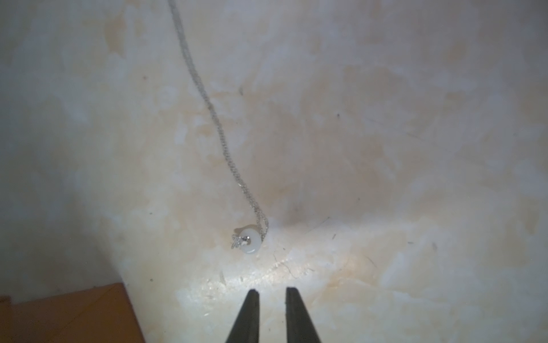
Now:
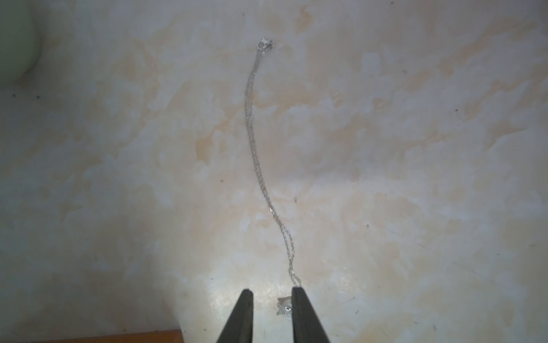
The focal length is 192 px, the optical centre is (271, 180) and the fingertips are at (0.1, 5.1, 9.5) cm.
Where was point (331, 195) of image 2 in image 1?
[287, 79]
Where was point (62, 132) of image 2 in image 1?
out of view
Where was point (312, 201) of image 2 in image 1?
[263, 90]
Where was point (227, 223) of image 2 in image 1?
[158, 136]
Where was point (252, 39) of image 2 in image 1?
out of view
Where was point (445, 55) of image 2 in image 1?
out of view
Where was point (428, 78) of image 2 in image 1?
out of view
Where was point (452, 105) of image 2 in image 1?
out of view
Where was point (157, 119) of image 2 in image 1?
out of view
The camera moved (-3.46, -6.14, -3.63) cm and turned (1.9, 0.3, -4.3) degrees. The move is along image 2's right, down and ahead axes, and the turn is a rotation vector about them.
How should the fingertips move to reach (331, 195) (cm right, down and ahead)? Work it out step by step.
Same point in image 1: (287, 79)
Lens distortion: small
Without the rotation = (287, 79) rotated by (-1.9, -0.3, 4.3) degrees = (293, 88)
Shift in y = 88 − 195 = -107 px
Pixels from centre = 88 − 180 = -92 px
Depth = (focal length × move down − pixels from centre × move ahead) ÷ shift = (192 × (-6.14) − (-92) × (-3.63)) ÷ (-107) = (-1178.88 − 333.96) ÷ (-107) = -1512.84 ÷ (-107) = 14.1 cm
Right of the camera = (x − centre x) × depth ÷ focal length = (331 − 271) × 14.1 ÷ 192 = 4.4 cm
Down from the camera = (y − centre y) × depth ÷ focal length = (195 − 180) × 14.1 ÷ 192 = 1.1 cm
Offset = (right, down, depth) − fingertips = (4.4, 1.1, 14.1) − (0.1, 5.1, 9.5) = (4.3, -4.0, 4.6) cm
If I closed now, would that point be between the fingertips? no
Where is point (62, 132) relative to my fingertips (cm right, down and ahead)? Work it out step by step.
Same point in image 1: out of view, so can't triangulate
Estimated depth ≈ 16.2 cm
Right of the camera ≈ -17.6 cm
Down from the camera ≈ -3.9 cm
Offset = (right, down, depth) − fingertips = (-17.6, -3.9, 16.2) − (0.1, 5.1, 9.5) = (-17.7, -9.0, 6.7) cm
If I closed now, would that point be between the fingertips? no
